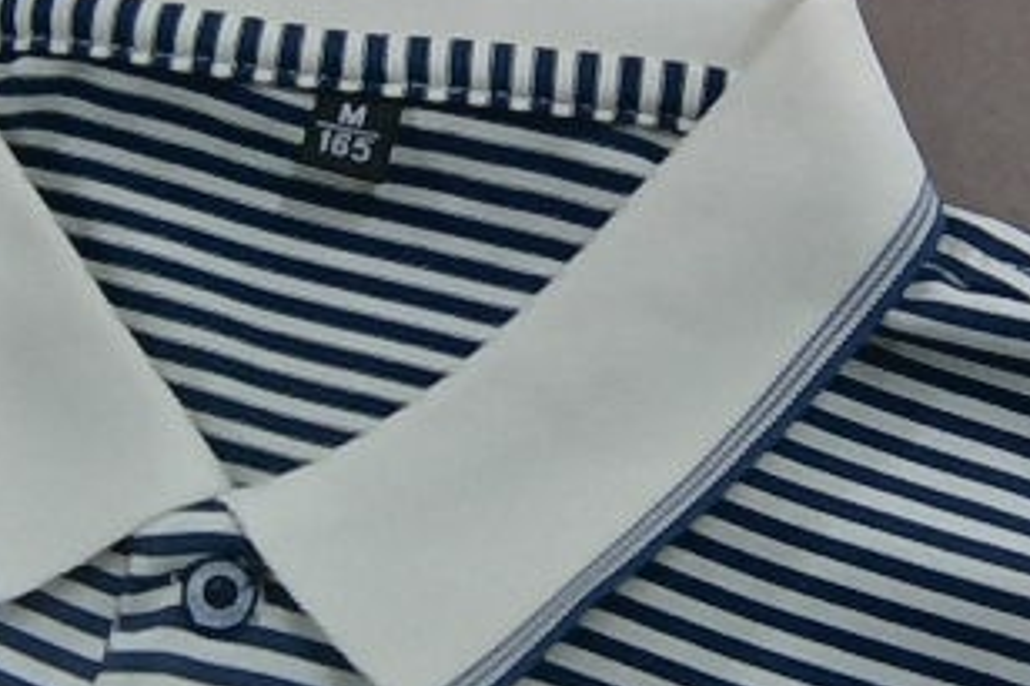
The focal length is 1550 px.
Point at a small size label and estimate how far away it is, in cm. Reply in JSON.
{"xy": [349, 138], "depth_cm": 24.5}
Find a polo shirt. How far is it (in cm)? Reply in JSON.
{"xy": [125, 610], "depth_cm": 23.0}
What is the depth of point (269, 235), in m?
0.247
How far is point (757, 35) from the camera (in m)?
0.244
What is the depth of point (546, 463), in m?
0.229
